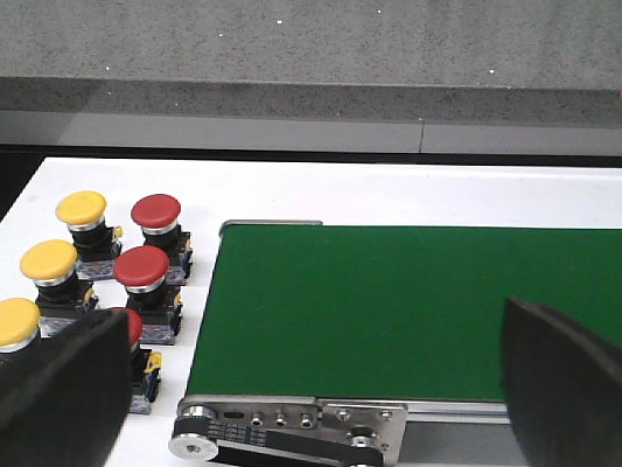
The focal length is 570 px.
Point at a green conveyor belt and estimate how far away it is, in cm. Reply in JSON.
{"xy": [320, 309], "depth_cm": 37.8}
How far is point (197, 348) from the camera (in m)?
0.357
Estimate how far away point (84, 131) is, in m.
0.625
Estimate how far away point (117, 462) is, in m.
0.372
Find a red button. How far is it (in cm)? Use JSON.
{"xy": [156, 210], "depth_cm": 45.0}
